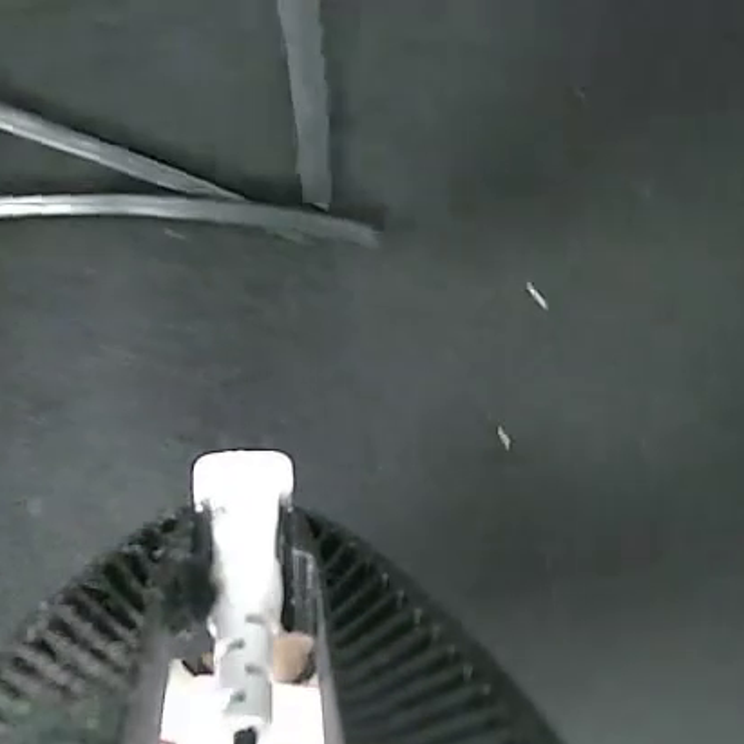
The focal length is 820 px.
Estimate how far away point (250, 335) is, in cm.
19.1
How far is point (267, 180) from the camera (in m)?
0.172
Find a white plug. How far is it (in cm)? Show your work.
Pixel: (243, 489)
Endpoints: (243, 451), (243, 728)
Apparent span = 728 - 451 = 277 px
True span ≈ 4.3 cm
Depth = focal length * true span / apparent span = 820 * 4.3 / 277 = 12.7 cm
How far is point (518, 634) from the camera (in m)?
0.235
